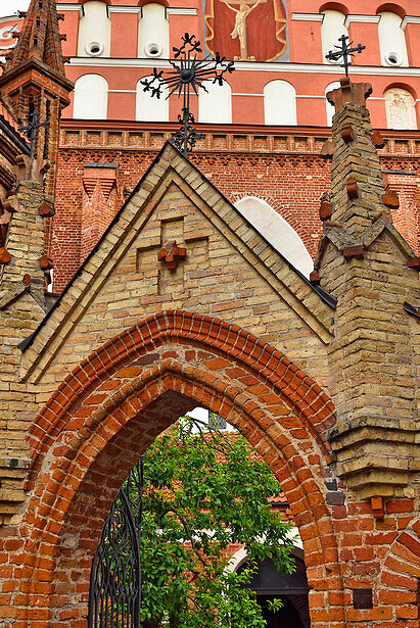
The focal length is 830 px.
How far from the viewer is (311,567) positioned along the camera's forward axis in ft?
17.3

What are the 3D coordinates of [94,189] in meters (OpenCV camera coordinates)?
(-2.38, -2.57, 17.22)

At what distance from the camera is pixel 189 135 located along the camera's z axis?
8377mm

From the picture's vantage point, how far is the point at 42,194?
7.15 m

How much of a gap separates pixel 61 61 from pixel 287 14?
24.4 feet

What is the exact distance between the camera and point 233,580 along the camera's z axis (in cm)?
1221

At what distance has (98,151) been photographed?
1794 cm

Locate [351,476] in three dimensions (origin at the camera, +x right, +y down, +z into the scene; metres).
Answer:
(0.89, 1.03, 5.21)

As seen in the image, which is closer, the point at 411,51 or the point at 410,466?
the point at 410,466

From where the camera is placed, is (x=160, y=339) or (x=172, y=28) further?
(x=172, y=28)

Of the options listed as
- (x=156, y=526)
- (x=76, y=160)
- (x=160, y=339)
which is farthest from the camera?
(x=76, y=160)

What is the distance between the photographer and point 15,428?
6215mm

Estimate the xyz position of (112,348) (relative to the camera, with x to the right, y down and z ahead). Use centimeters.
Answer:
(-73, 26, 628)

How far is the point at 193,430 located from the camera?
14.7 meters

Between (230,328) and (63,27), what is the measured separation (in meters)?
16.5

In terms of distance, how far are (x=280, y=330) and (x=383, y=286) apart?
30.6 inches

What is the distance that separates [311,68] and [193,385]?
15330mm

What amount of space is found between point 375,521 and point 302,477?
586mm

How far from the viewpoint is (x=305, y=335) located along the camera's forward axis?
574 cm

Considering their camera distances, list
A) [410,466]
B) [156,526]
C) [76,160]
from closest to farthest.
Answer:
1. [410,466]
2. [156,526]
3. [76,160]

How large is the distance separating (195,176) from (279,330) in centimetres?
150

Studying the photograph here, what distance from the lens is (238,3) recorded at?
2090 centimetres

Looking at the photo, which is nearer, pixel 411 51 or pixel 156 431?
pixel 156 431
